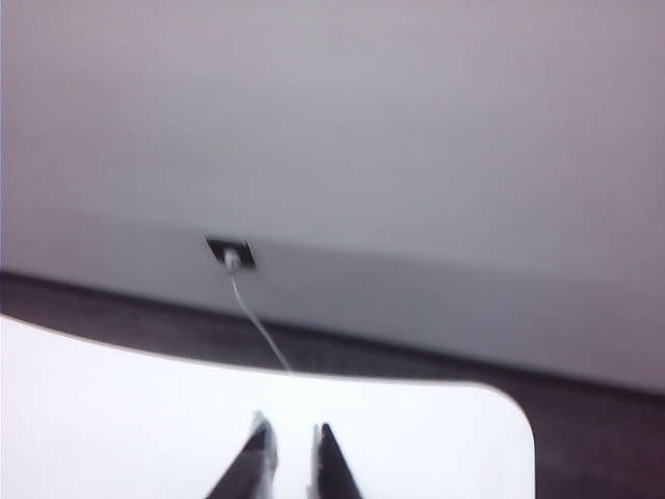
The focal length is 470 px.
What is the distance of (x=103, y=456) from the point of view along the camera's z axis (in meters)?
0.45

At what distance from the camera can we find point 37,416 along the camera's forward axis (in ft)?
1.56

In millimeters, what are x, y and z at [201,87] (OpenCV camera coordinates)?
(-183, -213, 631)

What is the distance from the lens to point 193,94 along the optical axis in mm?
643

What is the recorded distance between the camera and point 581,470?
3.320 ft

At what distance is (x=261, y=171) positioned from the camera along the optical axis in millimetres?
741

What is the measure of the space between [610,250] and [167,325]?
106.5 centimetres

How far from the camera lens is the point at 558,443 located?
1049 mm

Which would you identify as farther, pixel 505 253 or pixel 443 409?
pixel 505 253

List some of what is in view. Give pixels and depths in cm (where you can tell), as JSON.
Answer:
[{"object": "white cable", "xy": [260, 329]}, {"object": "wall socket", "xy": [229, 252], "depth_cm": 96.8}]

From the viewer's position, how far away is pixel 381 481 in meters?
0.41

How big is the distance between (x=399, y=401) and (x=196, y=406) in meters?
0.20

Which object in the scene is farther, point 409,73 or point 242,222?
point 242,222

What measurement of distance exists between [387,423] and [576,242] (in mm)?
439

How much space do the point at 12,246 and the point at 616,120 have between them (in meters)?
1.36

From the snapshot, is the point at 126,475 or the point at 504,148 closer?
the point at 126,475

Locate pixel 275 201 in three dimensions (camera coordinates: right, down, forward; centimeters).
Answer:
(-10.6, -7.9, 79.8)

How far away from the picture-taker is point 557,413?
1.09 meters
